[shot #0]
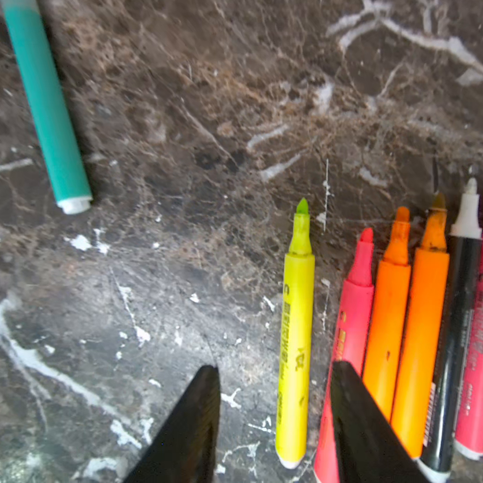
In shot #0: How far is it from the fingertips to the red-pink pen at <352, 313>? 68 millimeters
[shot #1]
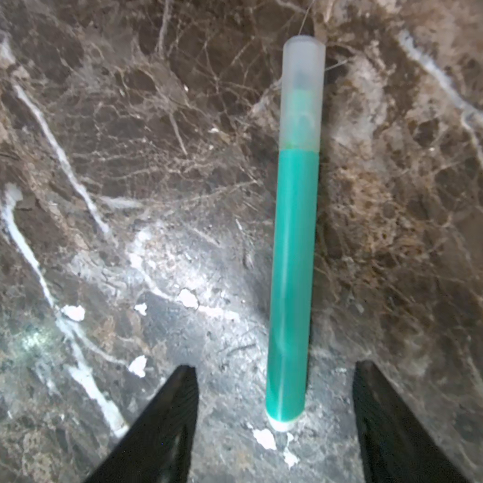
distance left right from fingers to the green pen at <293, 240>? right: 6 millimeters
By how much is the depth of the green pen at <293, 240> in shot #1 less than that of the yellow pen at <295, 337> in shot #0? 39 millimeters
